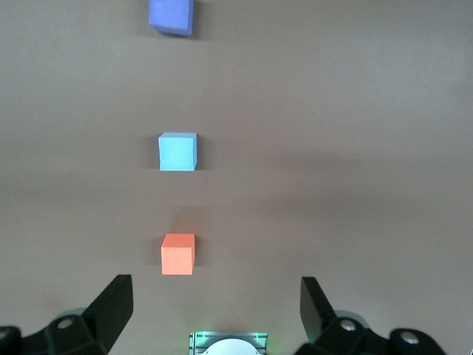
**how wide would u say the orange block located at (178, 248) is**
Side to side, the width of the orange block located at (178, 248) is about 0.066 m.

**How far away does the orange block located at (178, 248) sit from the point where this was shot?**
The orange block located at (178, 248) sits 0.566 m from the camera.

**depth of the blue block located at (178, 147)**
The blue block located at (178, 147) sits 0.500 m from the camera.

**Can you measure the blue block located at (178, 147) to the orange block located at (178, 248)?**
As the crow flies, the blue block located at (178, 147) to the orange block located at (178, 248) is 0.204 m.

